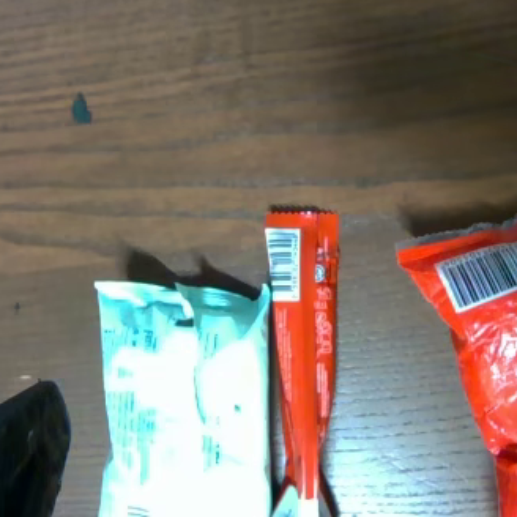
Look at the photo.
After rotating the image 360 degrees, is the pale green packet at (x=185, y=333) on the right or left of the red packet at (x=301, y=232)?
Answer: Left.
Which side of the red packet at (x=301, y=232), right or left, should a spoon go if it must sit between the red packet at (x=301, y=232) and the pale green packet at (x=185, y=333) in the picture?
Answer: Left.
